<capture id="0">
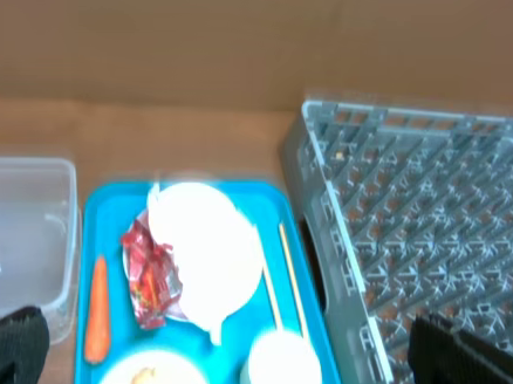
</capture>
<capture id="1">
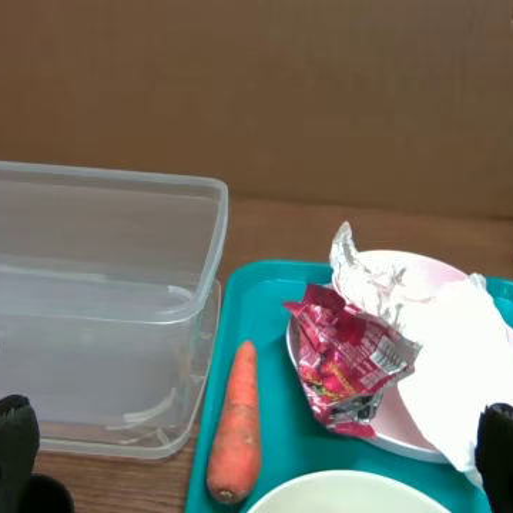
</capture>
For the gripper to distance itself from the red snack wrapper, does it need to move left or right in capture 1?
Left.
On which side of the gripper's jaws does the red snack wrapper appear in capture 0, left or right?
Left.
